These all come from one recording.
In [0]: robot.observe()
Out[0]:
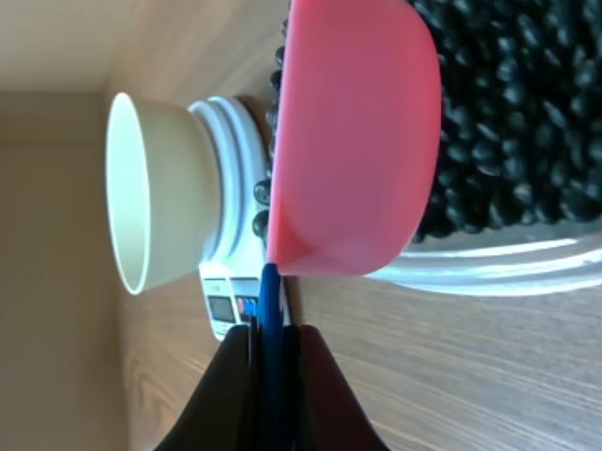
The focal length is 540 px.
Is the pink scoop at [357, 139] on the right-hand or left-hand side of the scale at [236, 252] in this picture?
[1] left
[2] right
2
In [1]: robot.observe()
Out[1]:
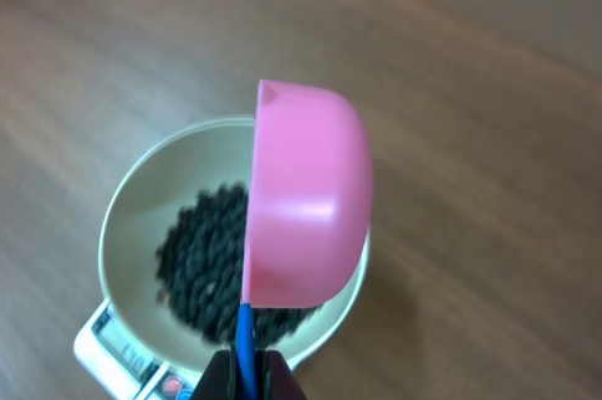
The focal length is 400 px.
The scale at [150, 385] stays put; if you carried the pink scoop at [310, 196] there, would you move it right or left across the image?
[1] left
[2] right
1
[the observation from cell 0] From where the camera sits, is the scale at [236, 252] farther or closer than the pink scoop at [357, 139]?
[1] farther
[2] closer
1
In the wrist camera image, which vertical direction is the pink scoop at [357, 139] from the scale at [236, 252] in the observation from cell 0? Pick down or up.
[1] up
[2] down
1
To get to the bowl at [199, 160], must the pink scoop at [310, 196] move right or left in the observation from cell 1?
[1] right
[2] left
2
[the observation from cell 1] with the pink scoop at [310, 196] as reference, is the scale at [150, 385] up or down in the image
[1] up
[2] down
2
